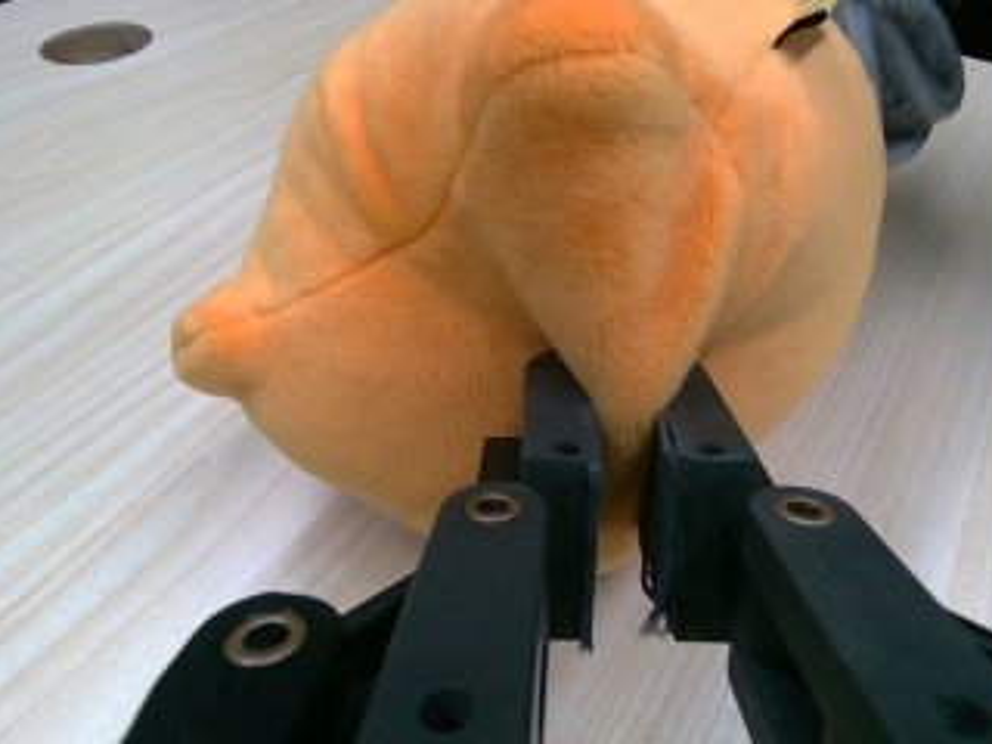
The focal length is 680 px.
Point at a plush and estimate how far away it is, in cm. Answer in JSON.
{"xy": [562, 199], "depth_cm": 9.1}
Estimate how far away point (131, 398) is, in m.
0.18
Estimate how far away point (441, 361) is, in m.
0.10
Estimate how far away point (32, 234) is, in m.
0.23
